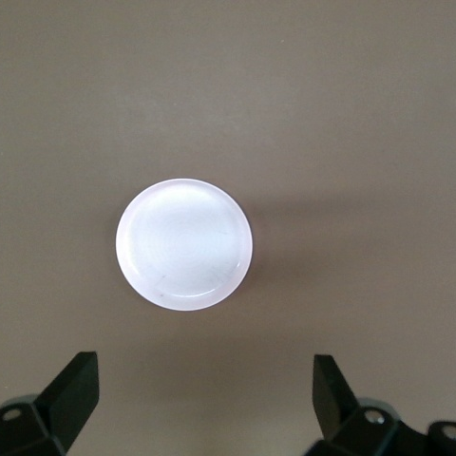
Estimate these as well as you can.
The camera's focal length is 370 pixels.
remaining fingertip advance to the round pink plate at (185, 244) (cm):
35.6
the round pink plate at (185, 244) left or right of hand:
left
